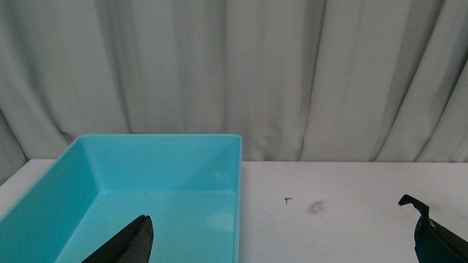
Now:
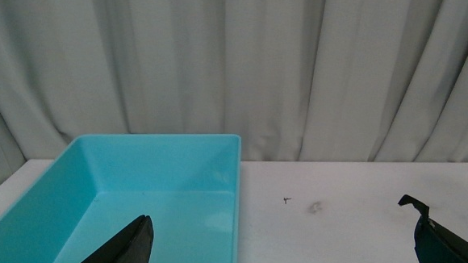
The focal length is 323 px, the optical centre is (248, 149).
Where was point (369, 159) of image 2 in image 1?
[370, 159]
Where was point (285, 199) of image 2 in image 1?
[286, 199]
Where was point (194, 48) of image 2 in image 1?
[195, 48]
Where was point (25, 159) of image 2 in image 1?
[26, 159]
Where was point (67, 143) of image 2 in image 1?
[68, 142]
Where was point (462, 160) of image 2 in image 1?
[463, 160]
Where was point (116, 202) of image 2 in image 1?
[117, 201]
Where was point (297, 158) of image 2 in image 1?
[298, 158]
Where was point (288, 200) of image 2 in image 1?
[289, 200]
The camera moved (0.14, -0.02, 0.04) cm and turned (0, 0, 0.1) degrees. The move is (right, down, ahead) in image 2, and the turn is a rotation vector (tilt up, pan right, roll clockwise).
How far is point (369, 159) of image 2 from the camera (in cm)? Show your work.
Match in image 1: (370, 159)
Lens distortion: small
Corrected for the turn = (370, 159) rotated by (0, 0, -0.1) degrees = (370, 159)
Parallax in x = 370 - 369 = 1 px, too small to triangulate
Depth ~ 61.2 cm
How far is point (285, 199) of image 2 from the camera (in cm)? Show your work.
Match in image 1: (286, 199)
Lens distortion: small
Corrected for the turn = (286, 199) rotated by (0, 0, -0.1) degrees = (286, 199)
Parallax in x = 286 - 285 = 1 px, too small to triangulate
Depth ~ 51.7 cm
